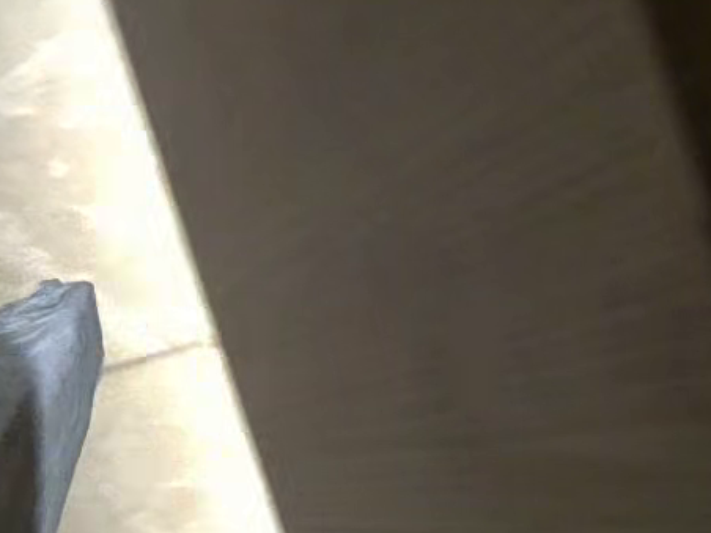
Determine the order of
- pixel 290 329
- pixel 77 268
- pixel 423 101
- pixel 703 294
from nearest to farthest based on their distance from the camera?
pixel 703 294 → pixel 423 101 → pixel 290 329 → pixel 77 268

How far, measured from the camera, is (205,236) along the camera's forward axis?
0.392 m

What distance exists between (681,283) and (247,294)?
0.680 feet

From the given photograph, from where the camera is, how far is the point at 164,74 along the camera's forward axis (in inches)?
15.21

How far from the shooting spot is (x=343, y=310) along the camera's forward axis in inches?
12.21

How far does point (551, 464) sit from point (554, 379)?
0.023 m

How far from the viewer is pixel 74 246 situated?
610mm

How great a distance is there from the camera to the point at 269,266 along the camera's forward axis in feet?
1.142

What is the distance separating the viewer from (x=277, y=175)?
0.326 metres

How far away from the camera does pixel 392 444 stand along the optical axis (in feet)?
0.996

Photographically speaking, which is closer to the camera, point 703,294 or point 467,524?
point 703,294

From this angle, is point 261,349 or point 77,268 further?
point 77,268

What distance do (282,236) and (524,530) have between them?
0.128 m

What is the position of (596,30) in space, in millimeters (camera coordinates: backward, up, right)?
(-194, 44, 46)

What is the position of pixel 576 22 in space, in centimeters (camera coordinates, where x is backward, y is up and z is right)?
(-19.8, 4.6, 4.3)

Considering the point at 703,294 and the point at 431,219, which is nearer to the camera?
the point at 703,294

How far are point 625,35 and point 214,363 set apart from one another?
0.474m

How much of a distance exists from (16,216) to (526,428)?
1.418 feet

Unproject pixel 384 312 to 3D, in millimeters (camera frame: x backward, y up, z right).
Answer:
(-288, -13, 9)

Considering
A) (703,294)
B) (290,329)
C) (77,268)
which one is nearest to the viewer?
(703,294)

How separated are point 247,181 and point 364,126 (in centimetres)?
8.2

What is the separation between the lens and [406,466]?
0.982 feet

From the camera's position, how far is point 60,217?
611mm
